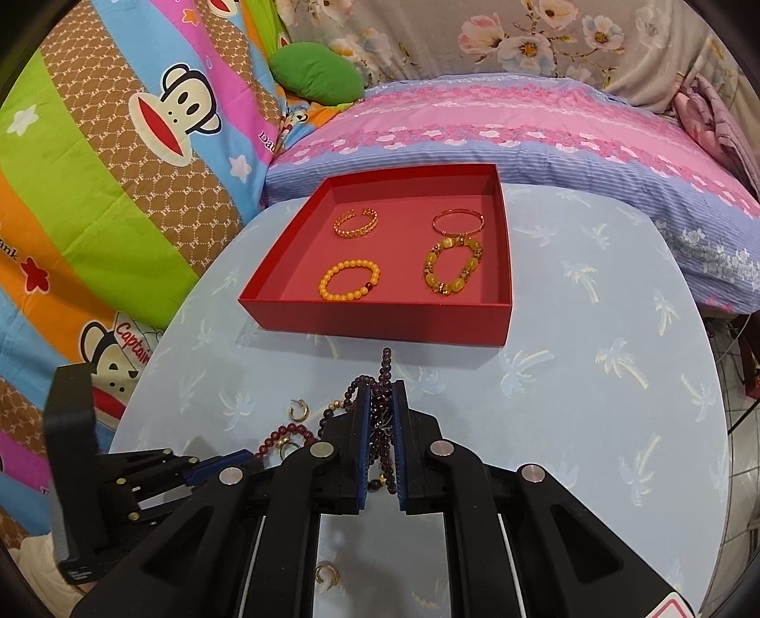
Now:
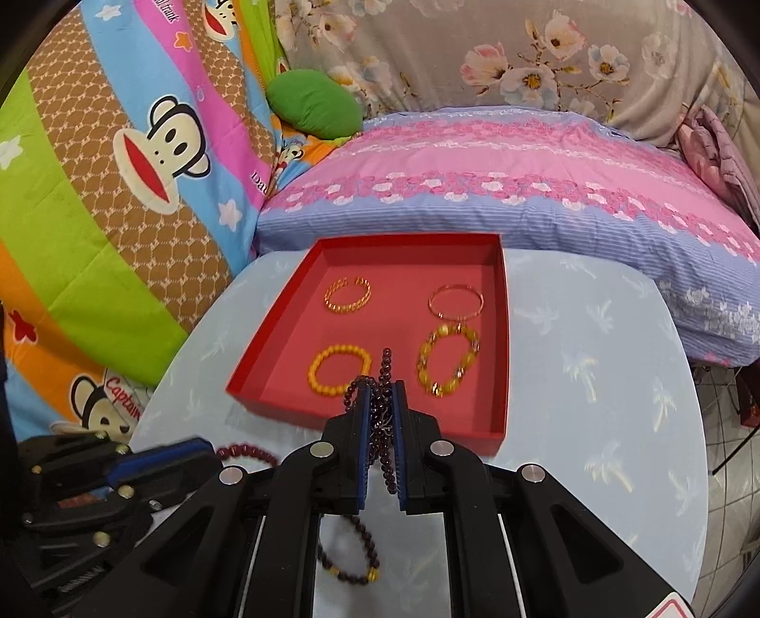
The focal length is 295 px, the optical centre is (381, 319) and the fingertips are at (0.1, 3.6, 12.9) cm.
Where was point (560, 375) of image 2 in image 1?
[561, 280]
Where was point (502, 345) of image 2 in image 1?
[503, 252]
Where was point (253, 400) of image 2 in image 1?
[267, 304]
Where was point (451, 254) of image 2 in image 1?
[452, 184]
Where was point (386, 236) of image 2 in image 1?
[391, 170]
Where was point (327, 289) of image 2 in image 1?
[336, 220]
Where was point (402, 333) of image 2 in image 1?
[408, 248]
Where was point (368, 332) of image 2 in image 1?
[376, 249]
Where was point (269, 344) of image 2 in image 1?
[281, 265]
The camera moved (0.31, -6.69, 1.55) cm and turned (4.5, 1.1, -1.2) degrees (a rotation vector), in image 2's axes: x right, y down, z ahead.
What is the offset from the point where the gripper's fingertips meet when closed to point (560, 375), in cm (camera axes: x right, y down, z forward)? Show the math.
Same point in image 1: (561, 280)
Lens distortion: too large to triangulate
Depth ~ 22.9 cm
Right of the camera ~ 16.3 cm
Down from the camera ~ 5.1 cm
Offset = (right, down, depth) - fingertips = (16.3, 5.1, 22.9) - (0.1, 3.6, 12.9) = (16.2, 1.5, 10.0) cm
Is that point where the fingertips would close? no
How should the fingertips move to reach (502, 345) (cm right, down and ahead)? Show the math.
Same point in image 1: (503, 252)
Lens distortion: too large to triangulate
Depth ~ 23.7 cm
Right of the camera ~ 10.3 cm
Down from the camera ~ 2.2 cm
Offset = (right, down, depth) - fingertips = (10.3, 2.2, 23.7) - (0.1, 3.6, 12.9) = (10.2, -1.4, 10.8) cm
Is that point where the fingertips would close? no
